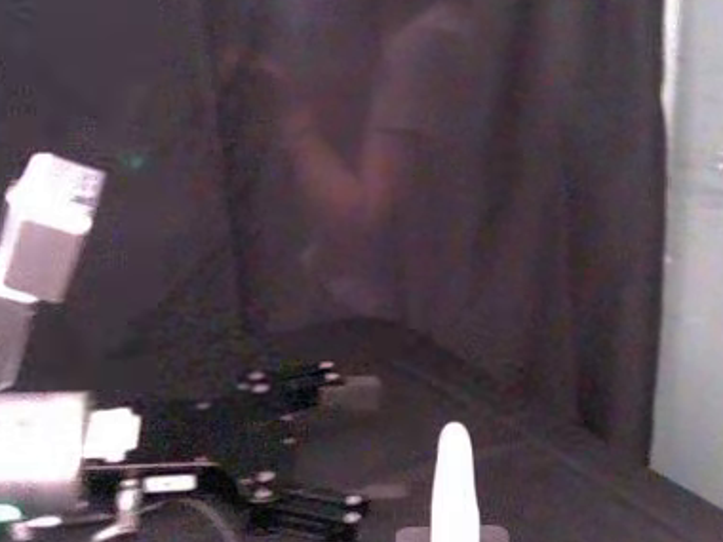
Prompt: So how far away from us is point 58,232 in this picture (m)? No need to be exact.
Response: Close to 0.27 metres.

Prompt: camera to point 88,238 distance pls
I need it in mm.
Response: 778 millimetres or so.

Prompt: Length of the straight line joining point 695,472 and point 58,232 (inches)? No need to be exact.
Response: They're about 33 inches apart.

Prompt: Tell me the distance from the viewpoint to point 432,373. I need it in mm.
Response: I'd say 753 millimetres.

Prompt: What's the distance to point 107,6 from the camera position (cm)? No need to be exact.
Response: 72 centimetres.

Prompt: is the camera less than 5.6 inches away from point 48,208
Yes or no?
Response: no

